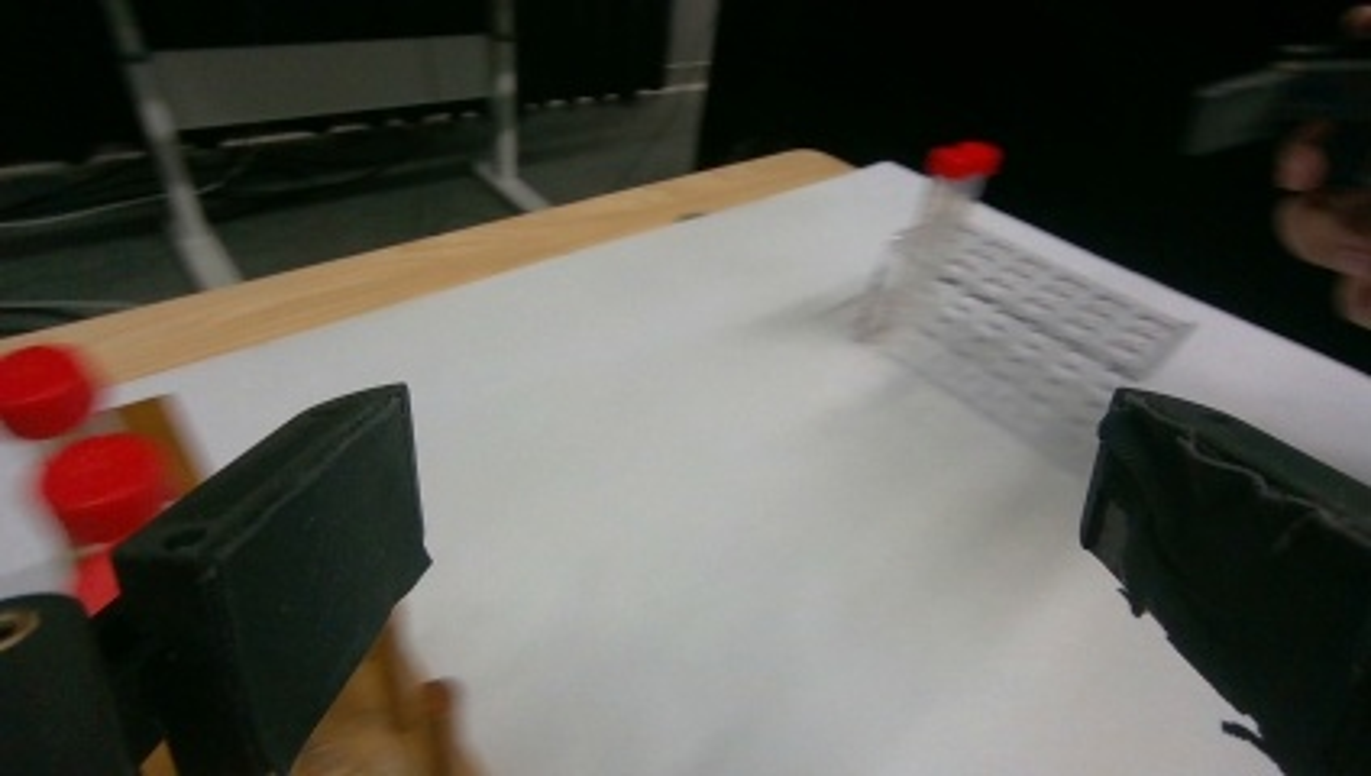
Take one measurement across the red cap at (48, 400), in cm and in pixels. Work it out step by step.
True size ≈ 2.0 cm
Edges: (48, 347), (48, 438)
Size in the image = 438 − 347 = 91 px
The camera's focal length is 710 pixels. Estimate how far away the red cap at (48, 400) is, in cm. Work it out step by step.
Distance = focal length × true size / size in the image = 710 × 2.0 / 91 = 15.6 cm
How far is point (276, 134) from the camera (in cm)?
191.0
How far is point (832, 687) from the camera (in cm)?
26.6
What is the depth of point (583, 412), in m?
0.365
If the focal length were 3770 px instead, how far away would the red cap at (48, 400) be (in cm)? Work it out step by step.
Distance = focal length × true size / size in the image = 3770 × 2.0 / 91 = 82.9 cm
